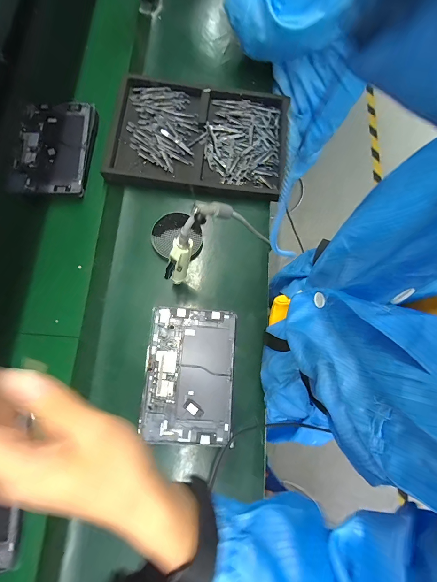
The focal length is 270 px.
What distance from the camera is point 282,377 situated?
1.537ft

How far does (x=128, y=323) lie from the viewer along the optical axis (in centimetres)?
57.5

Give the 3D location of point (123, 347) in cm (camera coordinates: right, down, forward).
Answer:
(-19.6, 11.6, 56.8)

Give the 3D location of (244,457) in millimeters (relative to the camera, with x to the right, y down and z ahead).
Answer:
(51, 333, 549)

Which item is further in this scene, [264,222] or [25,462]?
[264,222]

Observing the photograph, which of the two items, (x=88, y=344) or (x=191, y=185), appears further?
(x=191, y=185)

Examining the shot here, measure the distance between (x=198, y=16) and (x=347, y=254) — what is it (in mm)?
943

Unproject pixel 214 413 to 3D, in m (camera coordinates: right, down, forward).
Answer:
(-0.007, 0.236, 0.528)

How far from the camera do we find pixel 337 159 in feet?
4.567

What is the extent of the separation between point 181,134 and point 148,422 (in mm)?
666

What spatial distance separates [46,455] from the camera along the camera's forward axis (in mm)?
152

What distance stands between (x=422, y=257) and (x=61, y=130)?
80.6cm

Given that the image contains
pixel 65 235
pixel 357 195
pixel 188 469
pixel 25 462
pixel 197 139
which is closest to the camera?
pixel 25 462

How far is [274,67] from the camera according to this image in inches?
29.61

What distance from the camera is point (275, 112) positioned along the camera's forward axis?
0.716 metres

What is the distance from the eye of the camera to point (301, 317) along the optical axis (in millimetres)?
366

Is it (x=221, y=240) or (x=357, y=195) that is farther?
(x=357, y=195)

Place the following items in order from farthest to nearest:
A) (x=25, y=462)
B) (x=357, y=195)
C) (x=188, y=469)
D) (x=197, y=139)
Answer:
(x=357, y=195) > (x=197, y=139) > (x=188, y=469) > (x=25, y=462)

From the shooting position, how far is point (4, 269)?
67.9cm

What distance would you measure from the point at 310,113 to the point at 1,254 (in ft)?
3.091

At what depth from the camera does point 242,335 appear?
0.595 metres

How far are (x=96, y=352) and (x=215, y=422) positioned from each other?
270 millimetres

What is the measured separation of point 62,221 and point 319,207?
4.542 feet
